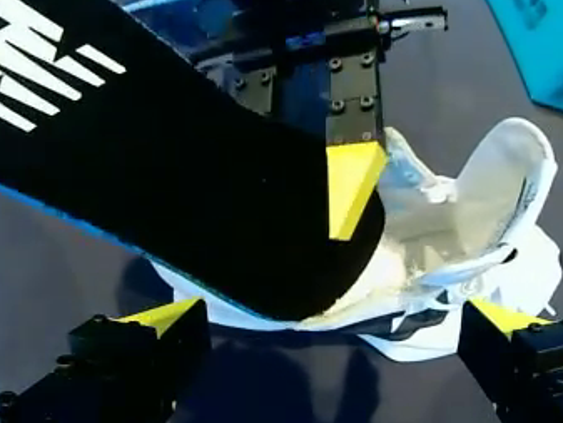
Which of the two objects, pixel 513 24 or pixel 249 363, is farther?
pixel 513 24

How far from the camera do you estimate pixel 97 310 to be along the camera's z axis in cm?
23.0

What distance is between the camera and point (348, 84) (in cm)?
13.2

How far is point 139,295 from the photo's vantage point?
237mm

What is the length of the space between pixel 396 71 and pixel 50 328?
396mm

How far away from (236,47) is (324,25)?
46 mm

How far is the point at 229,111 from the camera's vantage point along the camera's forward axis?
0.319 ft

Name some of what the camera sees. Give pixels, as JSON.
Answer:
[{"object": "white logo", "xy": [20, 62]}]

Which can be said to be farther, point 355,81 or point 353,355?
point 353,355

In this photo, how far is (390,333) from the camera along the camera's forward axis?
0.19 m

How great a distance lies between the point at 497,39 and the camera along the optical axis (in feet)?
1.20

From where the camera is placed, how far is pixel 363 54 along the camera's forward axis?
0.13m

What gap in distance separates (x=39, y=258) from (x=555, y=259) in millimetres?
401

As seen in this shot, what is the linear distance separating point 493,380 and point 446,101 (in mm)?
309

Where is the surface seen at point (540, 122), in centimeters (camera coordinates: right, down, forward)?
(29.7, -9.8, 31.7)

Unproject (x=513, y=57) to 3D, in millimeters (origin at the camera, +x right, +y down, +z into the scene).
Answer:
(300, -199, 355)

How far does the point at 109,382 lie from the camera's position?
60mm

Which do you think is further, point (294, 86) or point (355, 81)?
point (294, 86)
